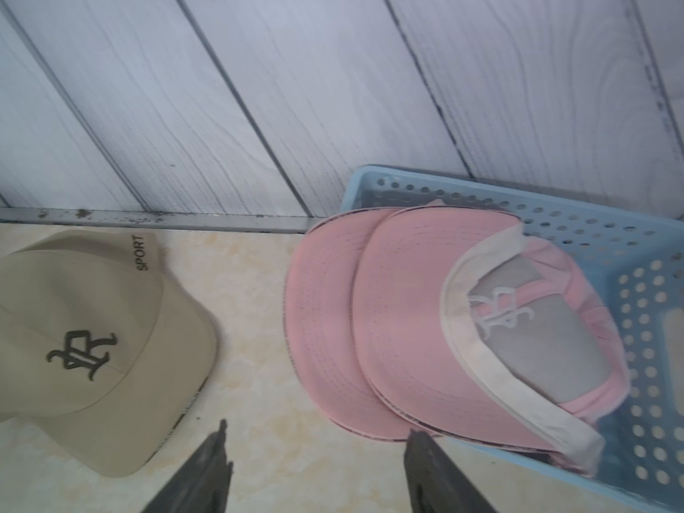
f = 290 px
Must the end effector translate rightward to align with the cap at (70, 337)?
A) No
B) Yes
A

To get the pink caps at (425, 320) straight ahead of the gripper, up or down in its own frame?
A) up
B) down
B

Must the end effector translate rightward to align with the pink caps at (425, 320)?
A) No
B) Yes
B

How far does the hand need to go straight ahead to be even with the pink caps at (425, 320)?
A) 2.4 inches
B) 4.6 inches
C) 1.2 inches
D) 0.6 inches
B

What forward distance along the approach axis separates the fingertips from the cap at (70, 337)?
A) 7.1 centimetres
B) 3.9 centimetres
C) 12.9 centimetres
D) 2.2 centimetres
C

